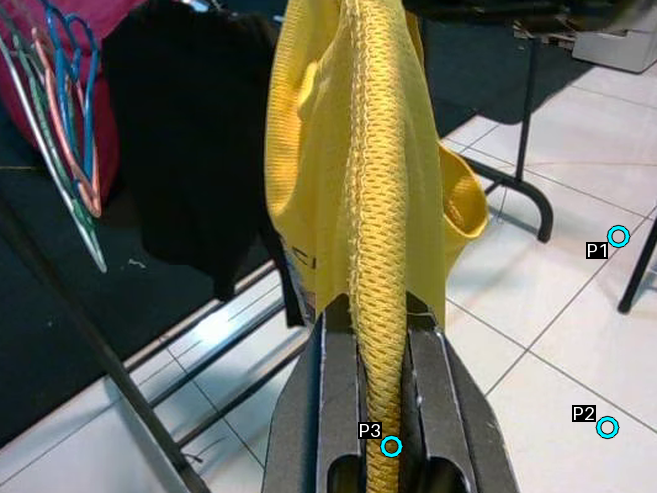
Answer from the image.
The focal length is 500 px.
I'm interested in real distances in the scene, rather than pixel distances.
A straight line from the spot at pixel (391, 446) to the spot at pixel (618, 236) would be 1356 mm long.
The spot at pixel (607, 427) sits 915 mm from the camera.
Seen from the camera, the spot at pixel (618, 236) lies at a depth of 1232 mm.
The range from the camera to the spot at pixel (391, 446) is 76 mm.
